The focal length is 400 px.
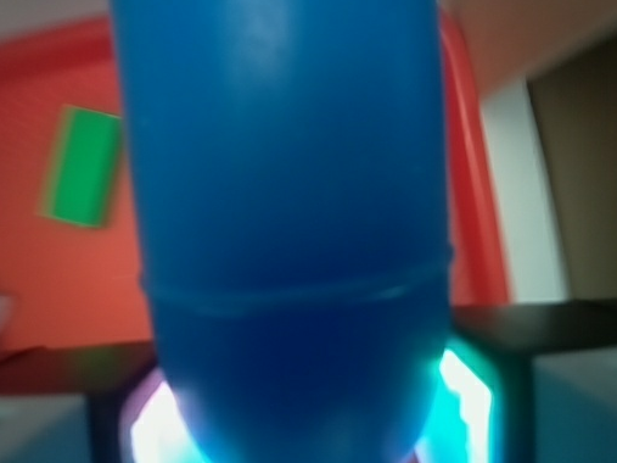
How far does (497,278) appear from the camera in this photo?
22.3 cm

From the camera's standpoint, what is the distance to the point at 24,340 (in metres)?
0.229

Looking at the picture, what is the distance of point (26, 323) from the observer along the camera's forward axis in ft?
0.749

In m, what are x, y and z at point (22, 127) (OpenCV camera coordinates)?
(-0.168, -0.061, 0.225)

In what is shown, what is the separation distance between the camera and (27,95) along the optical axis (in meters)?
0.224

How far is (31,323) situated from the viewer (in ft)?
0.749

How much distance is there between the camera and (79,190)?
21.7 centimetres

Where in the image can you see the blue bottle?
(286, 196)

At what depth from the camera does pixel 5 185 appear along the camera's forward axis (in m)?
0.225

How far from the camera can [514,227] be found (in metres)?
0.233

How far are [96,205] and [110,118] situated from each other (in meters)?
0.049

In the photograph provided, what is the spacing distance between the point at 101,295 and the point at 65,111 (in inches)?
4.28

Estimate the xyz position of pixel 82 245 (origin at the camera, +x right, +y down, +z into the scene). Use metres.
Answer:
(-0.131, 0.008, 0.228)
